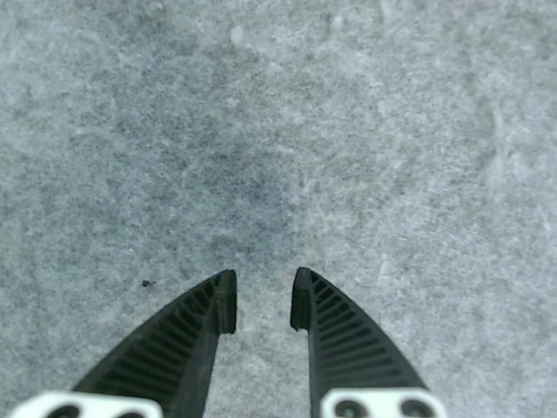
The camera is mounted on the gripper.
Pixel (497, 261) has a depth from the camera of 14 cm.
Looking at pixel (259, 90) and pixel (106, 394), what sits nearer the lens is pixel (106, 394).
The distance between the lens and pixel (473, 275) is 14 cm.
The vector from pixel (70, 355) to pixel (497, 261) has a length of 16 cm.
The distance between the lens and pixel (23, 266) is 15 cm.
